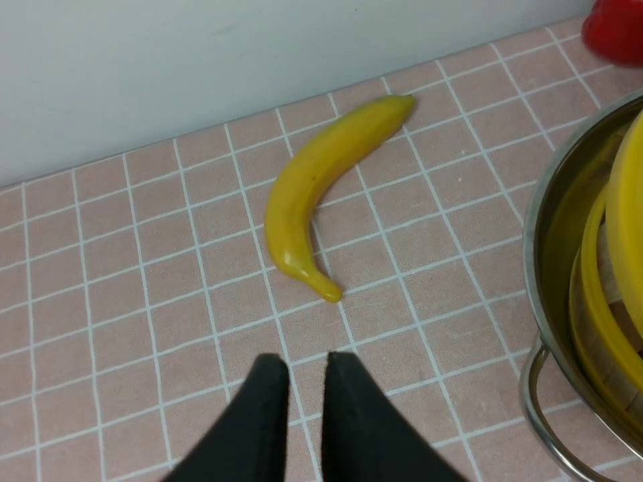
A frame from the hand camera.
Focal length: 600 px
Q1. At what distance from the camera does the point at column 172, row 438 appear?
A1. Approximately 16.0 inches.

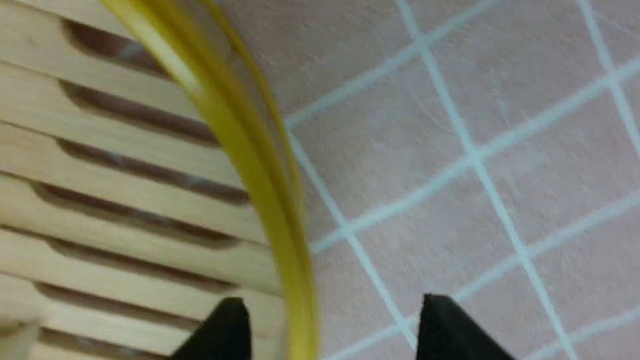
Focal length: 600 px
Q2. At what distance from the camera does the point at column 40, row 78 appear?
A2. Approximately 5.5 inches.

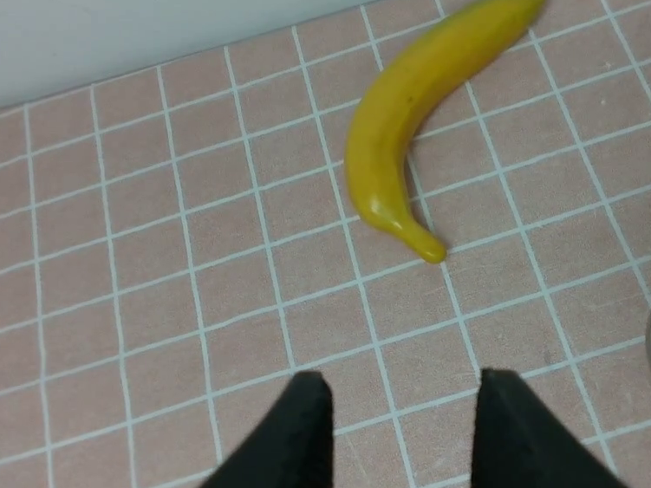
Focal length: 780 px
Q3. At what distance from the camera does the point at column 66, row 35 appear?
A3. Approximately 20.1 inches.

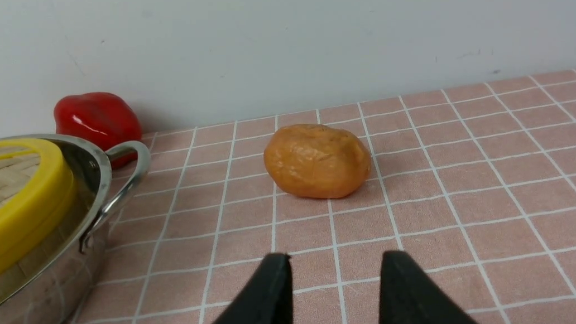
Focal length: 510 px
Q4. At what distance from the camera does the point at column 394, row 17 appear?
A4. Approximately 20.9 inches.

